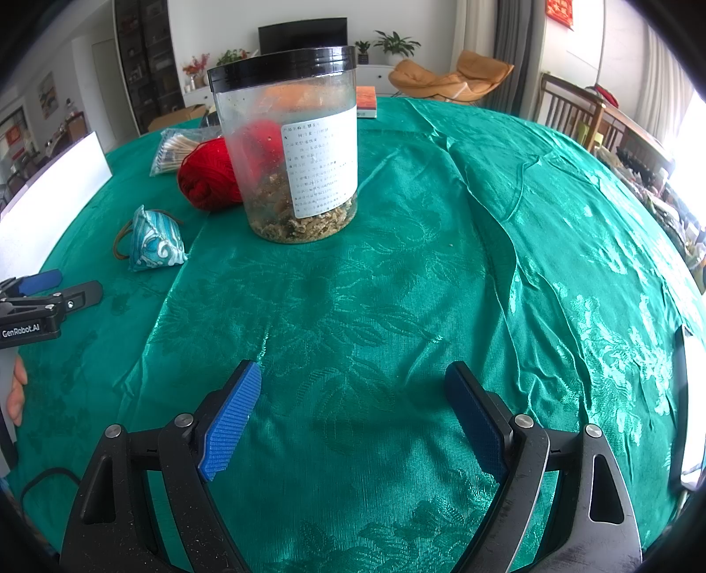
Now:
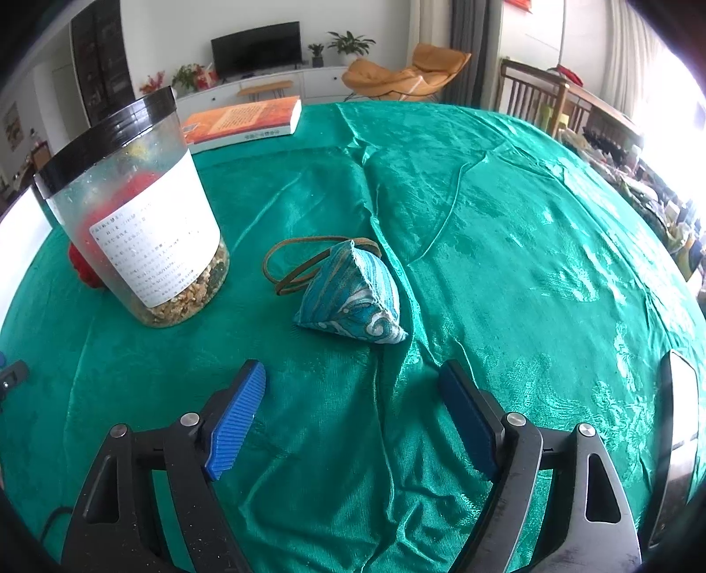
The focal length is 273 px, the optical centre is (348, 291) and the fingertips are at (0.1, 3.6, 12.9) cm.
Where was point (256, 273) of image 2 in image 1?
[384, 211]
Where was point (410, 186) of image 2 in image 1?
[490, 171]
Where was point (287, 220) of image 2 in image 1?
[401, 179]
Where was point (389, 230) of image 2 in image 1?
[481, 198]
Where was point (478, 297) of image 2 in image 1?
[548, 252]
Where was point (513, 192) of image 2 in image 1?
[562, 189]
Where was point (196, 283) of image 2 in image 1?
[341, 207]
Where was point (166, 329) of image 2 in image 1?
[299, 245]
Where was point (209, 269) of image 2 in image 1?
[352, 199]
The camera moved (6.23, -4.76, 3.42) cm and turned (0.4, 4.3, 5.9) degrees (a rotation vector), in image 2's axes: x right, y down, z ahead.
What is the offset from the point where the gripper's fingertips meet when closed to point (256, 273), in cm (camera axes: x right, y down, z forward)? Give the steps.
Match in image 1: (384, 211)
Lens distortion: small
Without the rotation = (384, 211) rotated by (-0.4, -4.3, -5.9) degrees = (355, 211)
Parallax in x = 355 - 256 = 99 px
Pixels from centre = 355 - 348 = 7 px
Depth = (focal length · move right - pixels from centre · move ahead) / parallax = (273 · 6.23 - 7 · 3.42) / 99 = (1700.79 - 23.94) / 99 = 1676.85 / 99 = 16.9 cm
Right of the camera ≈ -6.0 cm
Down from the camera ≈ -1.2 cm
Offset = (right, down, depth) - fingertips = (-6.0, -1.2, 16.9) - (0.1, 3.6, 12.9) = (-6.1, -4.8, 4.0) cm
Is that point where the fingertips would close? no
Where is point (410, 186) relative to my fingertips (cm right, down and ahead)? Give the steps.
Match in image 1: (490, 171)
Lens distortion: too large to triangulate
Depth by eye ≈ 21.3 cm
Right of the camera ≈ 5.2 cm
Down from the camera ≈ -8.9 cm
Offset = (right, down, depth) - fingertips = (5.2, -8.9, 21.3) - (0.1, 3.6, 12.9) = (5.1, -12.5, 8.4) cm
Is that point where the fingertips would close? no
